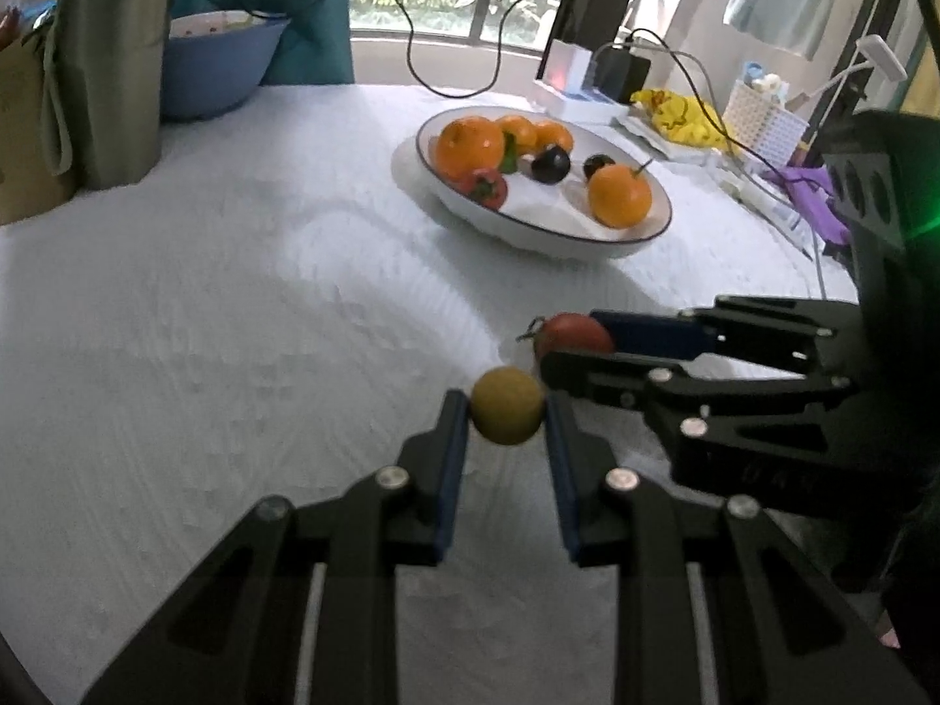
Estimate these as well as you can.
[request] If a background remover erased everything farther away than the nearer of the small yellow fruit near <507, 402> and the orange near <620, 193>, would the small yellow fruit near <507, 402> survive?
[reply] yes
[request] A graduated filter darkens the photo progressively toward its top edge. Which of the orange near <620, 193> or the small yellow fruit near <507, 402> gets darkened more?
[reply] the orange
